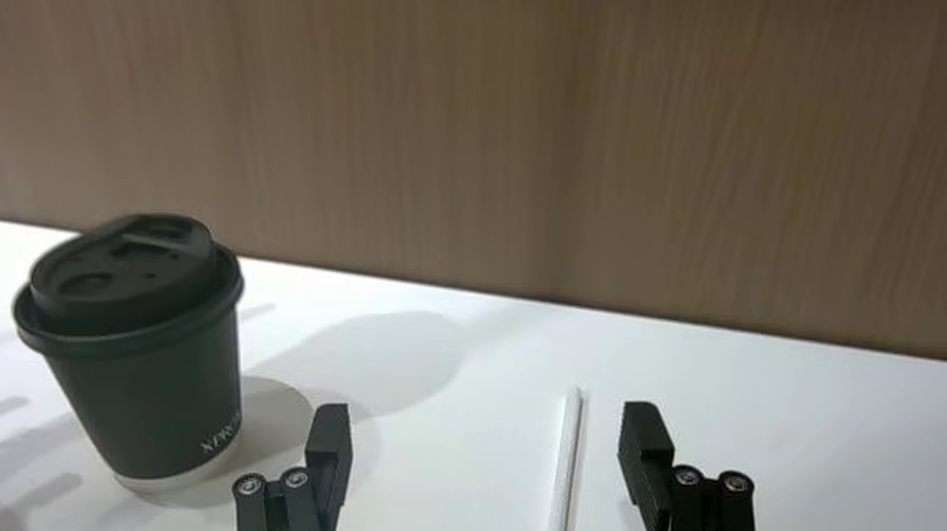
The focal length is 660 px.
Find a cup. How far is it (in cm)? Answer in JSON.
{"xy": [127, 307], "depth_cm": 24.3}
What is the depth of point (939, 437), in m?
0.341
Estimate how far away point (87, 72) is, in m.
0.460
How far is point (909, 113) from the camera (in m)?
0.328
